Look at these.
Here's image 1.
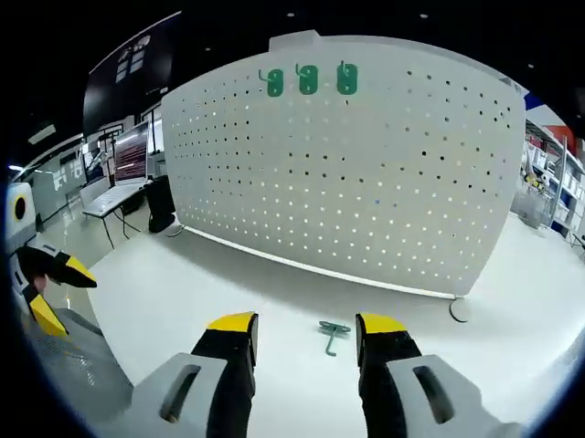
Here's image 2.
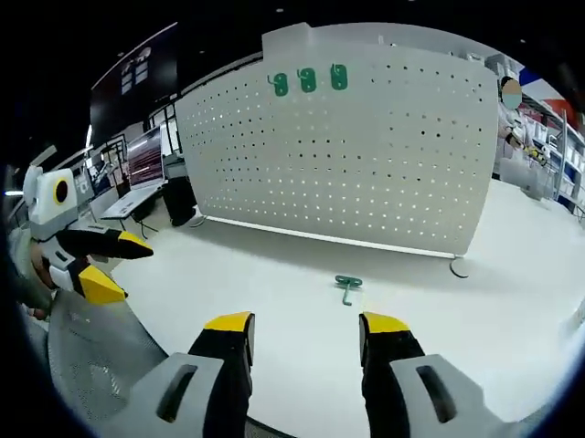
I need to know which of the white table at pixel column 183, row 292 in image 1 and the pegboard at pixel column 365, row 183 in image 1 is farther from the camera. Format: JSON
{"answer": "white table"}
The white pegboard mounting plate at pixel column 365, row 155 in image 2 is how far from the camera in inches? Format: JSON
{"answer_in": 11.2}
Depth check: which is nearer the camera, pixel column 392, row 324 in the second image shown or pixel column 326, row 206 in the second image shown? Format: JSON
{"answer": "pixel column 392, row 324 in the second image shown"}
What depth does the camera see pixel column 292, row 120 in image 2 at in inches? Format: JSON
{"answer_in": 11.8}
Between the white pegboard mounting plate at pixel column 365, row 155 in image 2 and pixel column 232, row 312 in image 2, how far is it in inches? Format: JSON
{"answer_in": 12.8}
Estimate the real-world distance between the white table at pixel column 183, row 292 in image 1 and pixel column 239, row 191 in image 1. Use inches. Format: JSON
{"answer_in": 8.3}
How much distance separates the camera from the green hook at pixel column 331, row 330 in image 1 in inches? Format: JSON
{"answer_in": 9.2}
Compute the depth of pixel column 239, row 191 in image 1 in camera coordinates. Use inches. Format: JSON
{"answer_in": 13.0}
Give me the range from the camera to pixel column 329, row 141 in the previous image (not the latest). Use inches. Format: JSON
{"answer_in": 9.2}
